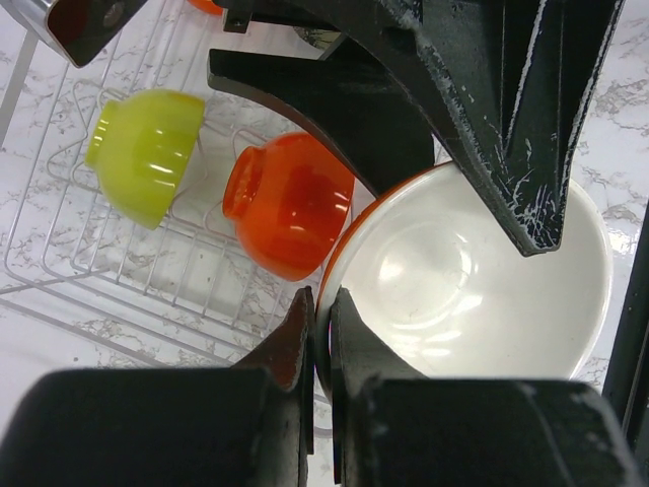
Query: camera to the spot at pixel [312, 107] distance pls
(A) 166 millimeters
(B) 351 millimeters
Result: A
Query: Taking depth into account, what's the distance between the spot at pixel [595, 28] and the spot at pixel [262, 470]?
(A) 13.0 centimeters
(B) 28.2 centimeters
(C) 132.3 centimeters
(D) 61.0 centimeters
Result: A
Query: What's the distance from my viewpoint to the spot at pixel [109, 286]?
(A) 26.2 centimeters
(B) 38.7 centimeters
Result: B
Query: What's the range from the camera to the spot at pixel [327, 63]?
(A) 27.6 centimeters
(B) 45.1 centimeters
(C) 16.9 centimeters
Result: C
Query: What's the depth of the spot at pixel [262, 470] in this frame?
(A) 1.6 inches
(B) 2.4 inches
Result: A
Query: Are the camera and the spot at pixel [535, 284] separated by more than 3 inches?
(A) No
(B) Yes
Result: B
